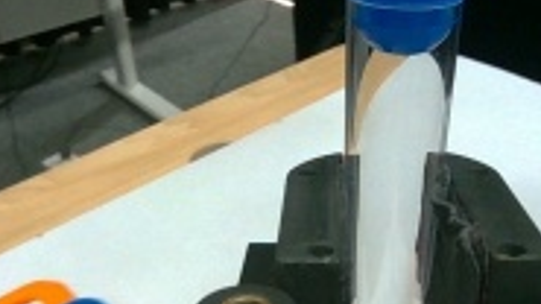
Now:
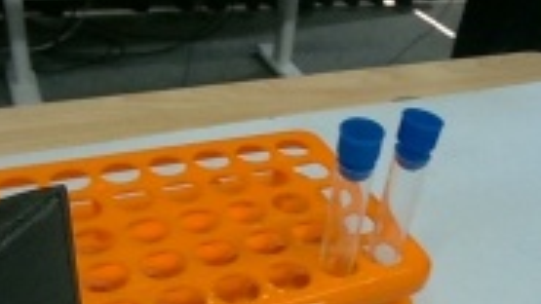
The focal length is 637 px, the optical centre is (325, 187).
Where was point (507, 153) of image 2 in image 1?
hidden
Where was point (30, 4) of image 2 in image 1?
out of view
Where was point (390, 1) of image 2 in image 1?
out of view
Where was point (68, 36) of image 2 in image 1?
out of view
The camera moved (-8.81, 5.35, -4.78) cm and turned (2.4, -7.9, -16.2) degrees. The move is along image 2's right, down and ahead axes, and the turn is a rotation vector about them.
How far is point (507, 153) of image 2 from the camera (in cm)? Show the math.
Same point in image 1: hidden, so can't triangulate
Depth ≈ 47.3 cm
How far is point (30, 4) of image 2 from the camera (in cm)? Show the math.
Same point in image 1: out of view, so can't triangulate
Depth ≈ 196.8 cm
